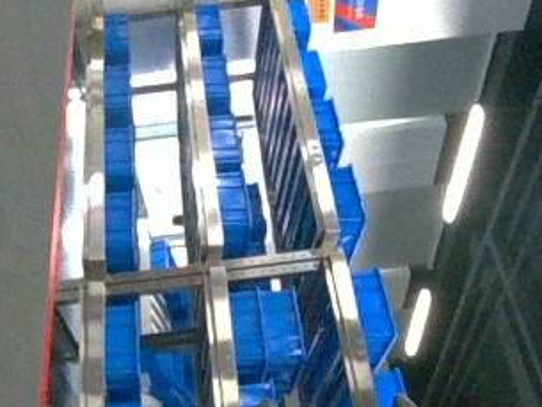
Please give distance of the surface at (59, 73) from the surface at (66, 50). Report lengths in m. ~0.078 metres.
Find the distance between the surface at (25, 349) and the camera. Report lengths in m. ~0.642 metres.
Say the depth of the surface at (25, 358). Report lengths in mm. ~637 millimetres.
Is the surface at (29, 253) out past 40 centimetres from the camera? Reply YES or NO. YES.
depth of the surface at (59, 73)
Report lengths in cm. ~90.4 centimetres.
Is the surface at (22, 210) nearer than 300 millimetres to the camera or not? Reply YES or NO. NO.
